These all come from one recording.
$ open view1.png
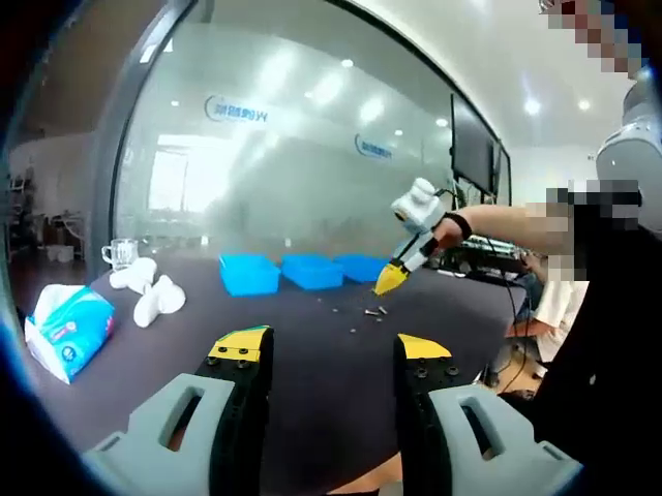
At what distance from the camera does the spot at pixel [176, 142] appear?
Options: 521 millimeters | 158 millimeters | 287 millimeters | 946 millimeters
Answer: 521 millimeters
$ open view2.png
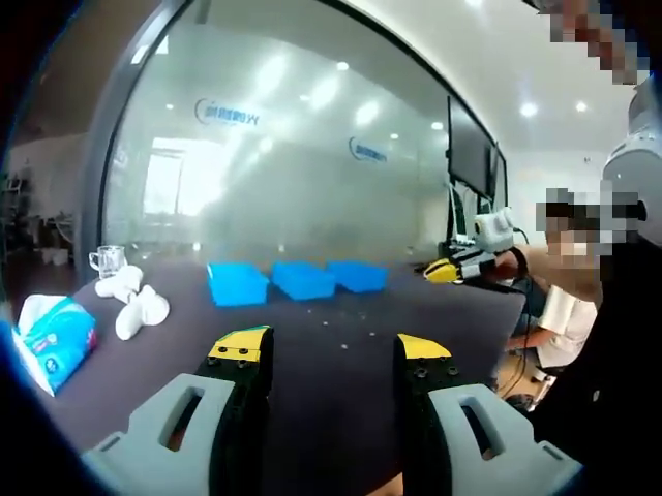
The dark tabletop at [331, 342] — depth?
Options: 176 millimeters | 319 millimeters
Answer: 319 millimeters
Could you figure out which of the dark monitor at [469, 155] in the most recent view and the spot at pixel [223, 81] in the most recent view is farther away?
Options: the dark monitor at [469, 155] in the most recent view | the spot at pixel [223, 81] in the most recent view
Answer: the dark monitor at [469, 155] in the most recent view
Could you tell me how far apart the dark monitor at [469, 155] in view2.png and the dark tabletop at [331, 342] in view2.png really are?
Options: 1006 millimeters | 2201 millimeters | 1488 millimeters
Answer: 1006 millimeters
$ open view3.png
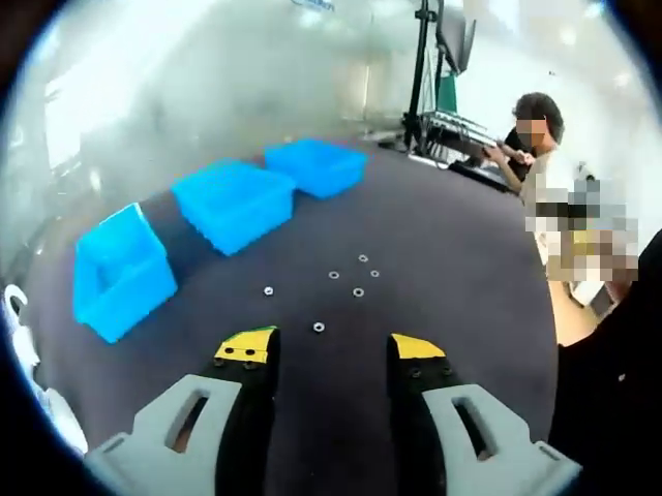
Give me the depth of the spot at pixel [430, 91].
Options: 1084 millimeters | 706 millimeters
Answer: 1084 millimeters
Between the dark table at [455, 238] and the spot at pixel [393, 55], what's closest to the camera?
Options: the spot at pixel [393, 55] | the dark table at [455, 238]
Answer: the dark table at [455, 238]
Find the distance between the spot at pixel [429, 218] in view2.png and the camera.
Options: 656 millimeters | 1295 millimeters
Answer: 1295 millimeters
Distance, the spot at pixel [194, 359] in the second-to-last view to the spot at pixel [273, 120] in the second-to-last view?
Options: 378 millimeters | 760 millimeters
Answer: 760 millimeters
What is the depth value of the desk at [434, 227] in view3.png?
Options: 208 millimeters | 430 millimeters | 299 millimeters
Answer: 299 millimeters
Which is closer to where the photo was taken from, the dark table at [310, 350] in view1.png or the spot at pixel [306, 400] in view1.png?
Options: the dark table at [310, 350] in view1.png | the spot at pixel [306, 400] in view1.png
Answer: the spot at pixel [306, 400] in view1.png
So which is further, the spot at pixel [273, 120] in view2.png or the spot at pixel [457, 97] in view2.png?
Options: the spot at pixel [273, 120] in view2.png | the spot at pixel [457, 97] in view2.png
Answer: the spot at pixel [457, 97] in view2.png
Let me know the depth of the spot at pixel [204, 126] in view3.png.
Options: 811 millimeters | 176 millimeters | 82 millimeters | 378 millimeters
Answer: 378 millimeters
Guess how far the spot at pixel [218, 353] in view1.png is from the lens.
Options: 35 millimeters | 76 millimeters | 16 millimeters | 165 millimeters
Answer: 76 millimeters
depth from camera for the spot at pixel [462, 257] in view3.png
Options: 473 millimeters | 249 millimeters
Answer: 249 millimeters
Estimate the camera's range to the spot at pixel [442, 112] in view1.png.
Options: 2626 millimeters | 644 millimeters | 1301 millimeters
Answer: 1301 millimeters
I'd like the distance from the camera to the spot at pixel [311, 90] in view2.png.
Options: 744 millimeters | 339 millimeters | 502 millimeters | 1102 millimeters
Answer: 744 millimeters
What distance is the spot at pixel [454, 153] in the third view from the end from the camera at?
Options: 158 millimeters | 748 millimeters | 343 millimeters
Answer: 748 millimeters
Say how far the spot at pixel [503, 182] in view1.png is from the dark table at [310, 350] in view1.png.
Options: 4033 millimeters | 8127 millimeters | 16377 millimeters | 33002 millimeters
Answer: 4033 millimeters
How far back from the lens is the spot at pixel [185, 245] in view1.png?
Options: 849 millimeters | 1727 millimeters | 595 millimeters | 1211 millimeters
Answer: 595 millimeters
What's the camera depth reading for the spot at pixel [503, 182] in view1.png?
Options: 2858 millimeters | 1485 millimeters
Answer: 2858 millimeters
